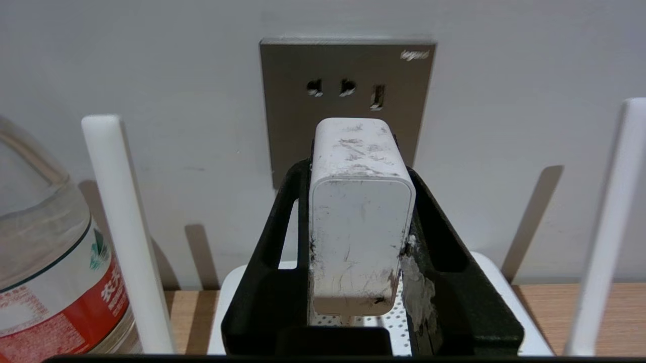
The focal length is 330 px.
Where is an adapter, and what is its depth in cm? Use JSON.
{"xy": [360, 222], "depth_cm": 9.5}
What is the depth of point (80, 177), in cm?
20.4
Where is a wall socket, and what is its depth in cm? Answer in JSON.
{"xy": [347, 106], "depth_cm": 18.5}
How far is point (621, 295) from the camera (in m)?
0.27
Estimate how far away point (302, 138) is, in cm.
19.3
